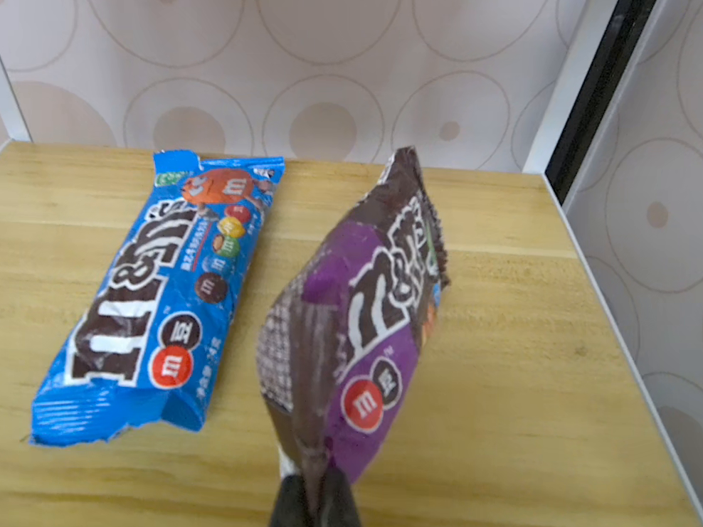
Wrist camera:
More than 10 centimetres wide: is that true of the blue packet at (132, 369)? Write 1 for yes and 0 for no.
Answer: 0
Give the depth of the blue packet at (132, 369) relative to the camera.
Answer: 14.6 centimetres
